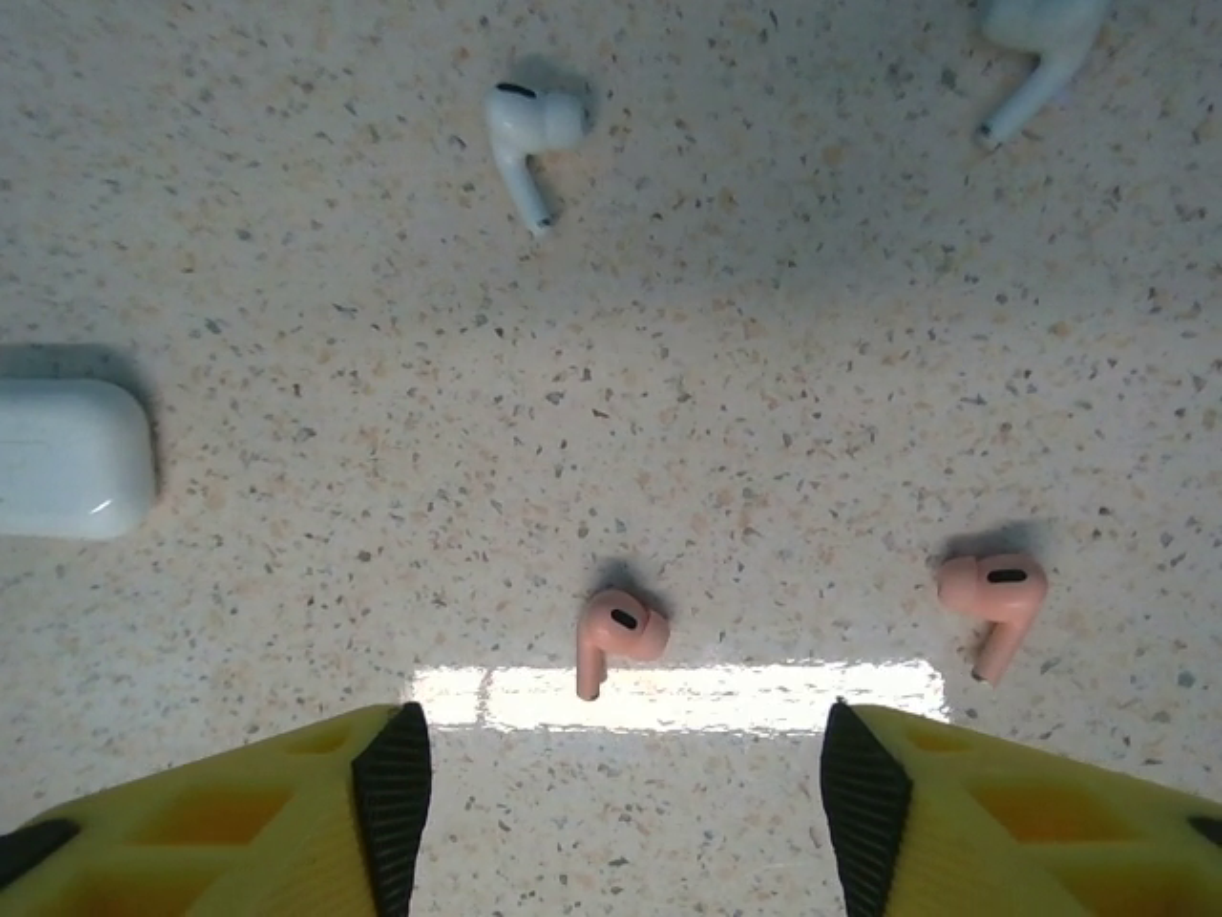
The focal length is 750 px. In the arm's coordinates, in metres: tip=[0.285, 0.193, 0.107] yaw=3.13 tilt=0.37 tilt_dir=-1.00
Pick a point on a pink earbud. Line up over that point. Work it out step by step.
Pink earbud: at (617, 625)
Going straight down, the gripper lands at: (704, 549)
Error right in the image ~ -0.019 m
Error up in the image ~ -0.016 m
Image right, in the arm's axes = (cos(yaw), sin(yaw)) = (cos(3.13), sin(3.13)) = (-1.000, 0.012)
Image up, in the arm's axes = (-sin(yaw), cos(yaw)) = (-0.012, -1.000)
Move = error right * image right + error up * image up = -0.019 * (-1.000, 0.012) + (-0.016) * (-0.012, -1.000) = (0.019, 0.016) m
Target = tip + move = (0.285, 0.193) + (0.019, 0.016) = (0.304, 0.209) m
Length of the move = sqrt(0.019**2 + 0.016**2) = 0.025 m
Lined up to begin with (within 0.02 m)? 0.025 >= 0.02, so no
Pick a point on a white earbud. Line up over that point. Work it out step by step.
White earbud: at (531, 123)
Going straight down, the gripper lands at: (704, 549)
Error right in the image ~ -0.037 m
Error up in the image ~ 0.099 m
Image right, in the arm's axes = (cos(yaw), sin(yaw)) = (cos(3.13), sin(3.13)) = (-1.000, 0.012)
Image up, in the arm's axes = (-sin(yaw), cos(yaw)) = (-0.012, -1.000)
Move = error right * image right + error up * image up = -0.037 * (-1.000, 0.012) + 0.099 * (-0.012, -1.000) = (0.036, -0.099) m
Target = tip + move = (0.285, 0.193) + (0.036, -0.099) = (0.321, 0.094) m
Length of the move = sqrt(0.036**2 + (-0.099)**2) = 0.105 m
Lined up to begin with (within 0.02 m)? 0.105 >= 0.02, so no
